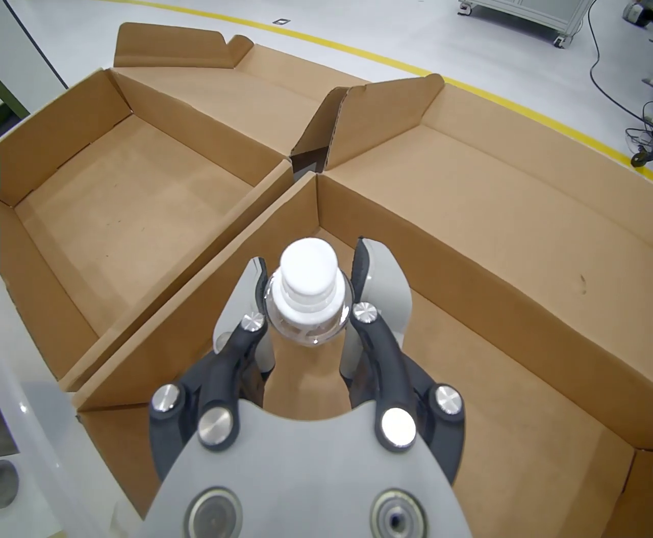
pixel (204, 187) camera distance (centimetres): 27.2
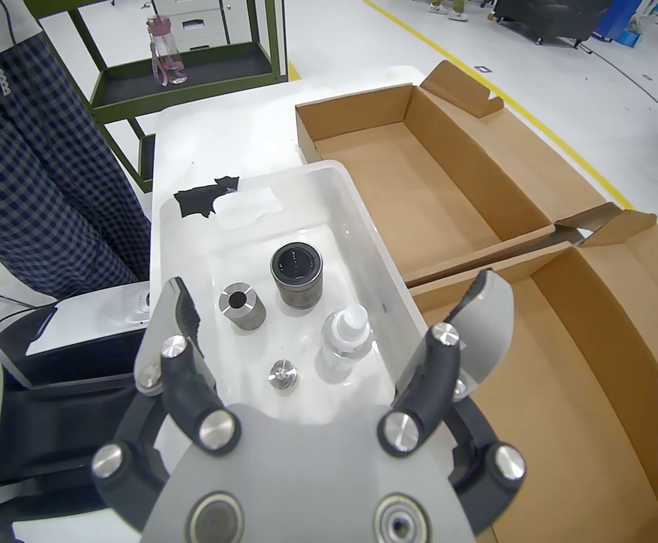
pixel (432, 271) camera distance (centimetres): 23.6
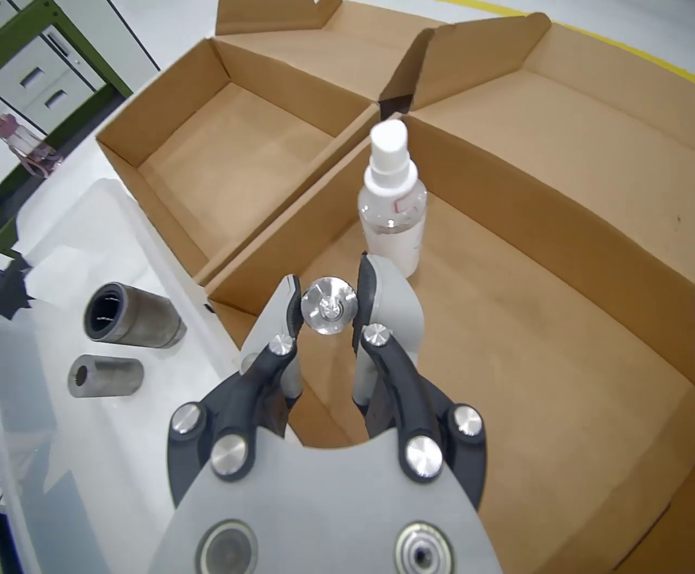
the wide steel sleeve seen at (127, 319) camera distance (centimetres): 20.9
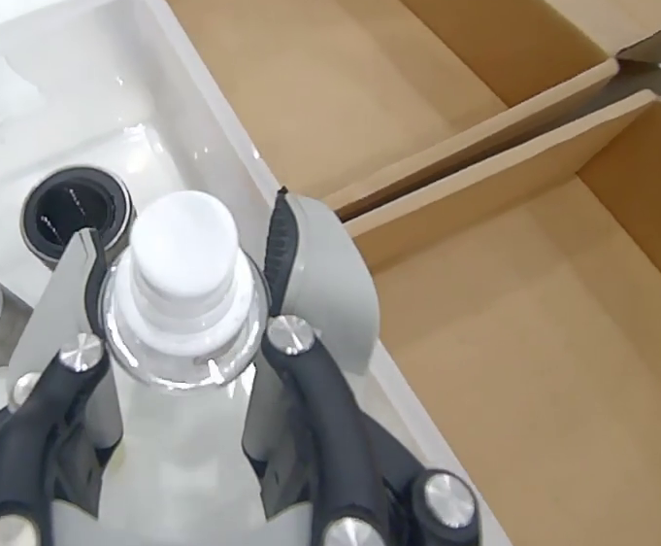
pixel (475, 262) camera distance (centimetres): 28.9
